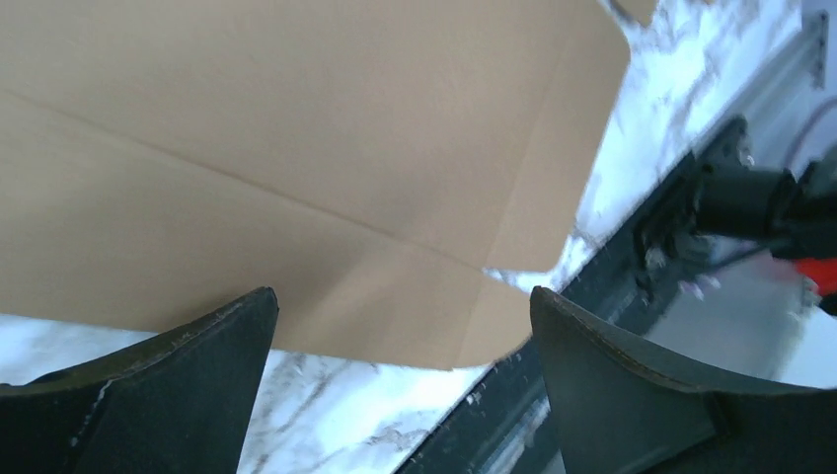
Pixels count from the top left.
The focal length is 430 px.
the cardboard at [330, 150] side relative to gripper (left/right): left
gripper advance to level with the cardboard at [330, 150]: 6 centimeters
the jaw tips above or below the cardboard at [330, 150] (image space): below
